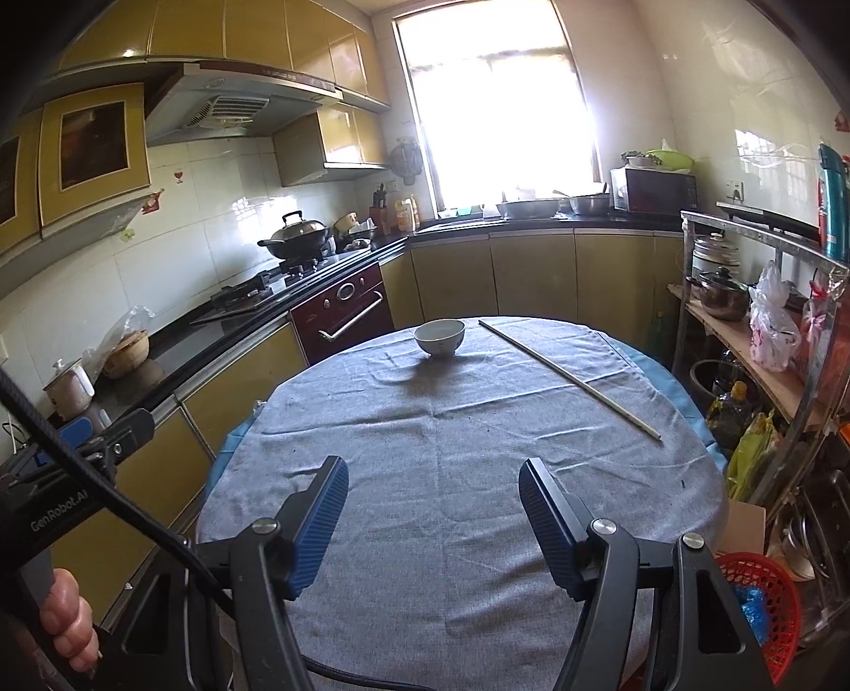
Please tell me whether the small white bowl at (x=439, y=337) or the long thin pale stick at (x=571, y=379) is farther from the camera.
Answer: the small white bowl
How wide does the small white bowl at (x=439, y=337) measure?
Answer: 11.3 cm
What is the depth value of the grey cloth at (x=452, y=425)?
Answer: 51.2 cm
